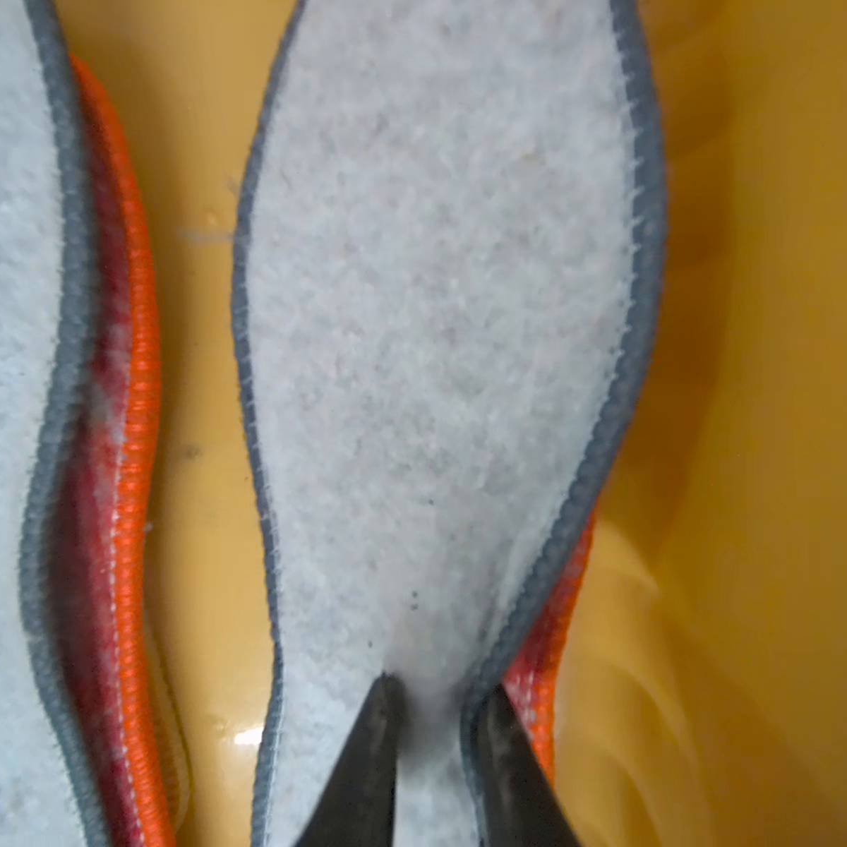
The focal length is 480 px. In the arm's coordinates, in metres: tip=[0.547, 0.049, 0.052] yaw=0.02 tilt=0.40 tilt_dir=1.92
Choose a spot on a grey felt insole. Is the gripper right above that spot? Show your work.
Grey felt insole: pixel (449, 236)
Spot straight below the gripper: (434, 698)
Error right in the picture: about 0.003 m
Error up in the picture: about 0.081 m
Picture right, in the arm's axes = (cos(yaw), sin(yaw)) = (cos(0.02), sin(0.02)) = (1.000, 0.020)
Picture up, in the arm's axes = (-sin(yaw), cos(yaw)) = (-0.020, 1.000)
Move = error right * picture right + error up * picture up = 0.003 * (1.000, 0.020) + 0.081 * (-0.020, 1.000) = (0.001, 0.081) m
New position = tip + move = (0.547, 0.049) + (0.001, 0.081) = (0.548, 0.130) m
Length of the move = sqrt(0.001^2 + 0.081^2) = 0.081 m
Lined up (within 0.02 m)? 0.081 >= 0.02, so no
